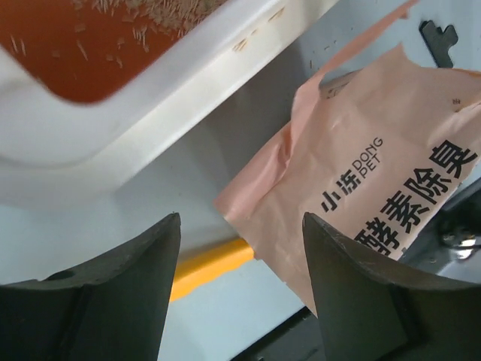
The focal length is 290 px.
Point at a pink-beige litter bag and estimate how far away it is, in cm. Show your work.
Position in the image: (376, 146)
Opposite edges: (297, 91), (429, 218)
Span in pixels = sqrt((429 - 297)**2 + (218 - 91)**2) = 183 px
True span ~ 11.8 cm
Distance = focal length * true span / span in pixels = 290 * 11.8 / 183 = 18.7 cm
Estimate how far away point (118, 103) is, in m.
0.13
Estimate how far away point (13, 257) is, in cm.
22.5
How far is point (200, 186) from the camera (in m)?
0.30
